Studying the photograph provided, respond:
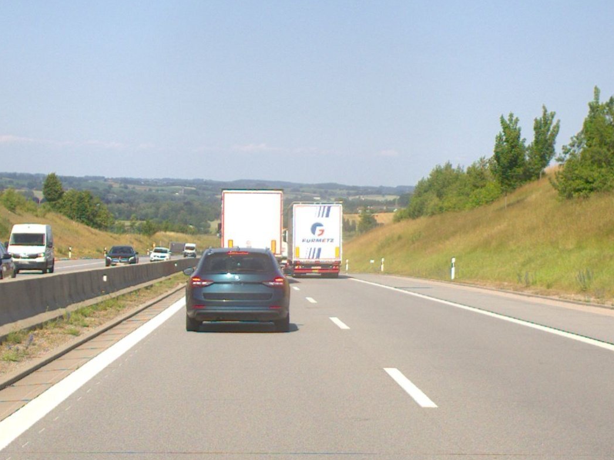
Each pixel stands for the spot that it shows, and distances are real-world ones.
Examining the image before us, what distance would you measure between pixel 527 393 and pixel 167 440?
5932 millimetres

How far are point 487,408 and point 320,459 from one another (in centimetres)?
482

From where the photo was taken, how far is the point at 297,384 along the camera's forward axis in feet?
70.4

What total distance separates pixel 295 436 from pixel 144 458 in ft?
6.74

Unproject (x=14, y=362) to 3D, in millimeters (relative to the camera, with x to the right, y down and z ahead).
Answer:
(-3520, 1595, 24187)

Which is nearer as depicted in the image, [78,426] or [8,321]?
[78,426]

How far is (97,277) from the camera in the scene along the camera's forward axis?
42.9 meters

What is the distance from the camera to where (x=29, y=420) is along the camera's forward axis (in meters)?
17.1

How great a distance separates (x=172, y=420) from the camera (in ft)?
56.0

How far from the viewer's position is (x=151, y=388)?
2071cm

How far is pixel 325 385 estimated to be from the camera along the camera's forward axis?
21.6 metres

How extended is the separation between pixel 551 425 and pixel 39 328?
1341 centimetres

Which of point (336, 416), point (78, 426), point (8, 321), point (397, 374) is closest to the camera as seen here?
point (78, 426)

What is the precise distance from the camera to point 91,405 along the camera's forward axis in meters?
18.7

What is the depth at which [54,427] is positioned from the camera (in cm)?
1637

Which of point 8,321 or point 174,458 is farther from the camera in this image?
point 8,321

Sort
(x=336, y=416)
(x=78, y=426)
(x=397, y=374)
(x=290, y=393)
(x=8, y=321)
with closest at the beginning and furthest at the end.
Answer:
(x=78, y=426), (x=336, y=416), (x=290, y=393), (x=397, y=374), (x=8, y=321)

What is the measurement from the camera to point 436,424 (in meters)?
17.0

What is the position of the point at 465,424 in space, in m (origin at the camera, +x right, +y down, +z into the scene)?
(1.34, 1.64, 17.00)

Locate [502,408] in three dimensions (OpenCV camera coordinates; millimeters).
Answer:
(1811, 1648, 18680)

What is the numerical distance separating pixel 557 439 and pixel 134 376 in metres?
8.14

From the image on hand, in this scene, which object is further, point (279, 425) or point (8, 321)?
point (8, 321)

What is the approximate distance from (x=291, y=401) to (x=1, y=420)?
3.10 meters
